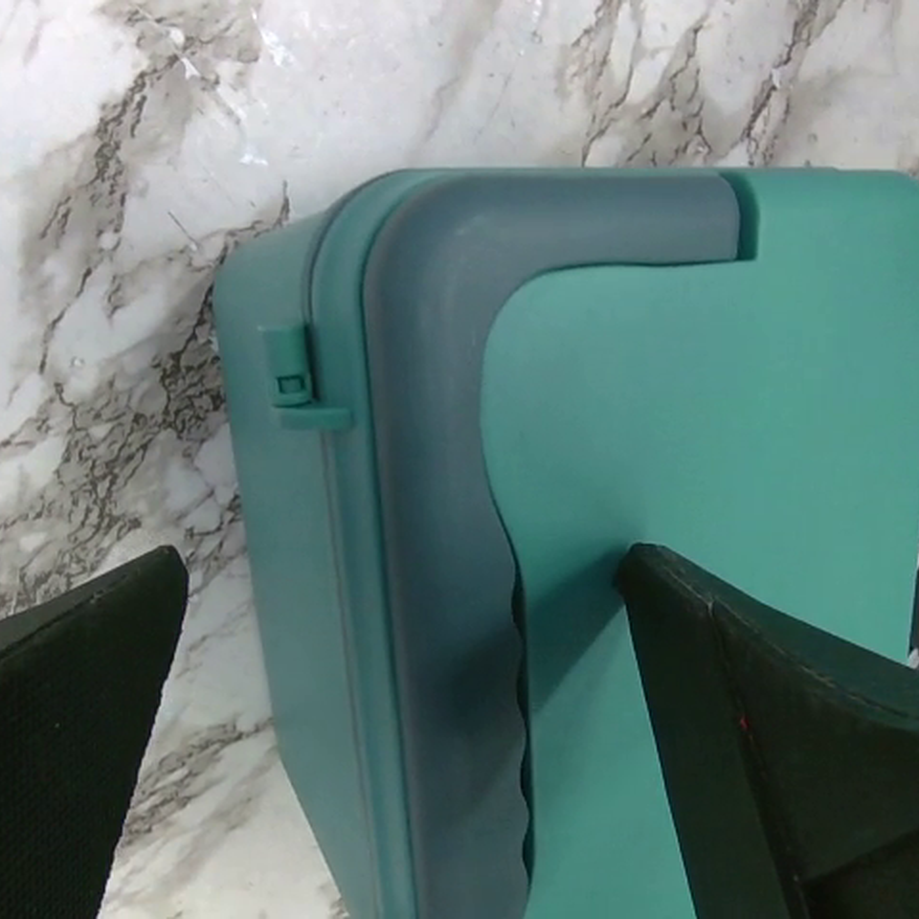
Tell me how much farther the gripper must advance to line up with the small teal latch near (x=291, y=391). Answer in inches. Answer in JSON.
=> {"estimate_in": 0.7}
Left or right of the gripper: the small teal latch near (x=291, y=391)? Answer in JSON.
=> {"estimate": "left"}
